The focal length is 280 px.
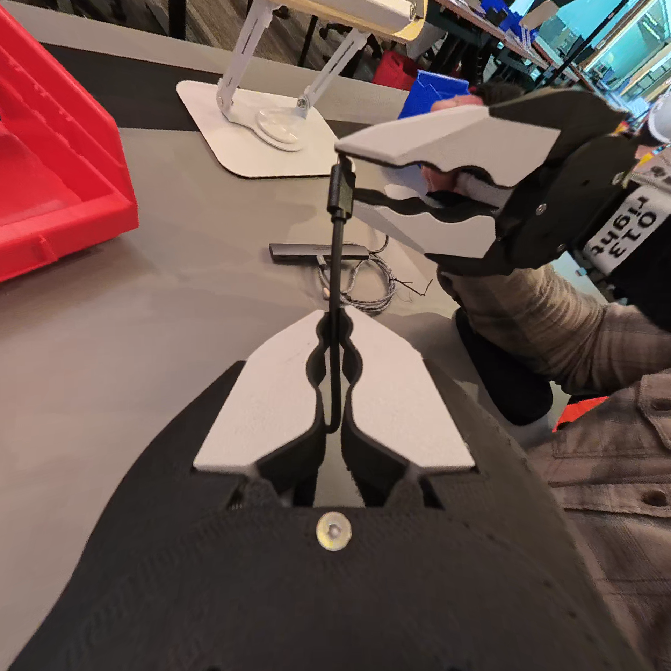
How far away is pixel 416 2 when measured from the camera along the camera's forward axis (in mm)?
343

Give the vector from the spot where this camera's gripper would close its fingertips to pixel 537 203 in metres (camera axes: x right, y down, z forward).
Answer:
(0.108, -0.060, 0.008)

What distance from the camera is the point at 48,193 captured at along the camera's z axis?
0.24m

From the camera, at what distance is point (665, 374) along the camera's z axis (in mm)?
272

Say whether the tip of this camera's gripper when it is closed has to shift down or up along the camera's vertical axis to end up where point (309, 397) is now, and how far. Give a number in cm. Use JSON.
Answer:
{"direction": "down", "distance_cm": 2.8}

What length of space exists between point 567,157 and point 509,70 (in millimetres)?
4518

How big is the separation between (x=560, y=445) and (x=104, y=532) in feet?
1.22

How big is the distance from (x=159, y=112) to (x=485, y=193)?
0.38 meters

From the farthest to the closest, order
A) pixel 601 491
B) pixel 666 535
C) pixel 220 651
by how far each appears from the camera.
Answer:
pixel 601 491 > pixel 666 535 > pixel 220 651

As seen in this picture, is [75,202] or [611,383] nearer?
[75,202]

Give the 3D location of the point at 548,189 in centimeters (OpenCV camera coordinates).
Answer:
(11.0, -7.5, 14.5)

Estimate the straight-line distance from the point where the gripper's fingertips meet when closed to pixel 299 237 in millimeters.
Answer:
238

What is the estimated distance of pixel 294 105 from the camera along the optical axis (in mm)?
459

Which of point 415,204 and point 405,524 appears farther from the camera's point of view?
point 415,204

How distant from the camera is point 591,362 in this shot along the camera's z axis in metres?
0.35

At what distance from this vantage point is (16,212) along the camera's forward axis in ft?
0.72

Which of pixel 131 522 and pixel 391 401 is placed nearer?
pixel 131 522

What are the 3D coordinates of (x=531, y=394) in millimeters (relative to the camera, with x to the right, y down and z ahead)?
(274, 82, 394)

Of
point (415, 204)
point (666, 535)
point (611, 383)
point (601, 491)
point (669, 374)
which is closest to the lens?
point (415, 204)

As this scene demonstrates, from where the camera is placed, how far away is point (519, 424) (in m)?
0.38

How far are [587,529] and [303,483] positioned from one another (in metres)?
0.22

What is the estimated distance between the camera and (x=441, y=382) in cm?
8.5

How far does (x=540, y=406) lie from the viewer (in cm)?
39.1

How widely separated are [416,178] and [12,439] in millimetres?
638

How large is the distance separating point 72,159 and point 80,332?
0.14m

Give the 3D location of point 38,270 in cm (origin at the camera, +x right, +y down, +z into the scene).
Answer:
(-22.6, -4.9, 21.5)

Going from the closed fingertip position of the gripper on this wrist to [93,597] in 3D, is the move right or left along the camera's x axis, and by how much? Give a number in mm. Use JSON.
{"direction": "left", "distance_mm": 39}
